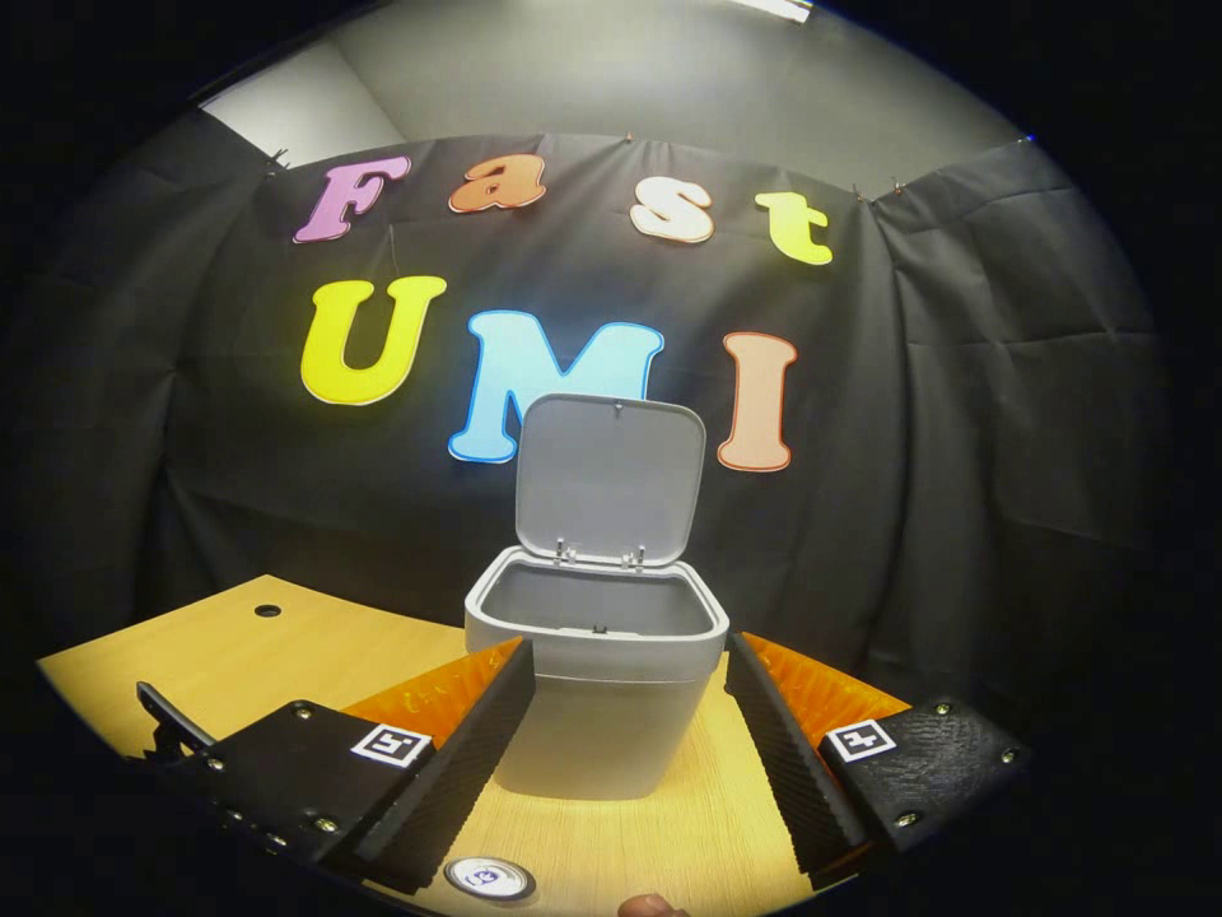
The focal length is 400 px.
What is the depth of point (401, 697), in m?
0.088
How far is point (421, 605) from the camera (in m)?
0.640
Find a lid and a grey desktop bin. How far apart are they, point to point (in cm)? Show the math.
Lid: at (607, 485), depth: about 42.3 cm
Grey desktop bin: at (589, 590), depth: about 43.4 cm
Gap across the image: about 13.6 cm
Depth gap = 43.4 - 42.3 = 1.1 cm
Distance = sqrt(gap across the image^2 + depth gap^2) = sqrt(13.6^2 + 1.1^2) = 13.6 cm
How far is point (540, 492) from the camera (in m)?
0.412
